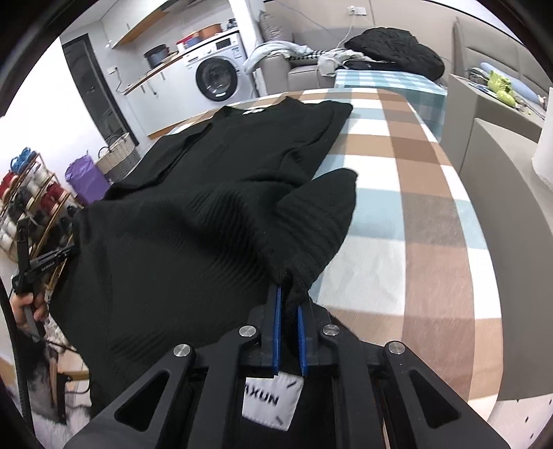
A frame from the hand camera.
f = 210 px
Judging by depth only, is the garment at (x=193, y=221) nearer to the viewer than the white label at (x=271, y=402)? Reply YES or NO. NO
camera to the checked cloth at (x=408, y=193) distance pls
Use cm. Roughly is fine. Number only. 19
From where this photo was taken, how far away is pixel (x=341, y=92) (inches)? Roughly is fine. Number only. 17
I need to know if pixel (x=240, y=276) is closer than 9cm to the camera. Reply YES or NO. NO
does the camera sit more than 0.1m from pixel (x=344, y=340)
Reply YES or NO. NO
